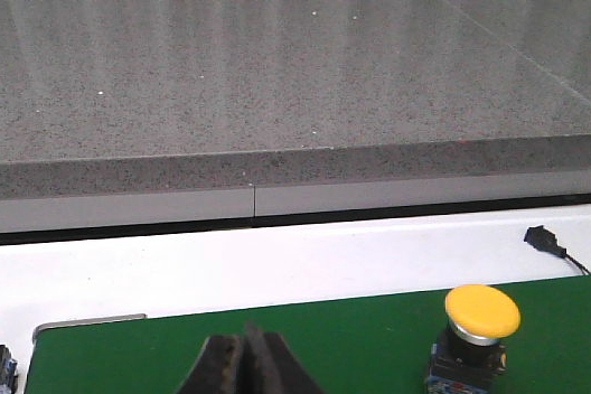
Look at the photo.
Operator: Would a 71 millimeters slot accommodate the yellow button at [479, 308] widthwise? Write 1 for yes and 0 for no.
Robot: 1
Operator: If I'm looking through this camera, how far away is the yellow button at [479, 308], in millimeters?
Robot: ~318 millimeters.
